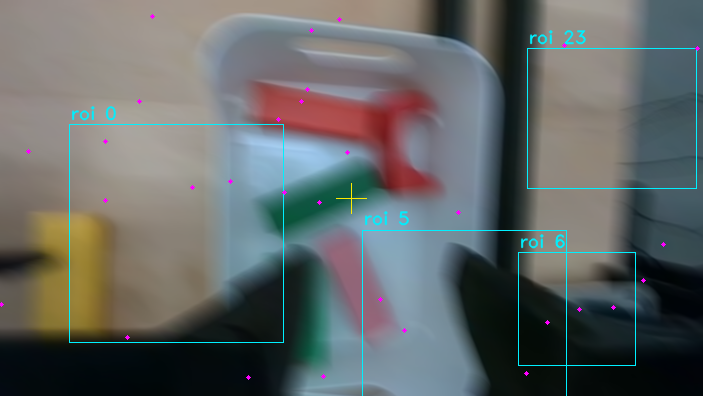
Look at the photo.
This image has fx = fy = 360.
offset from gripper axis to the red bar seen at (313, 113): 0.04 meters to the left; 0.03 meters up
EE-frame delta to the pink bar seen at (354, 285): 0.01 meters to the left; 0.08 meters down; 0.11 meters forward
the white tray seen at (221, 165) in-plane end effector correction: 0.08 meters to the left; 0.01 meters up
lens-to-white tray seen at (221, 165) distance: 0.18 meters
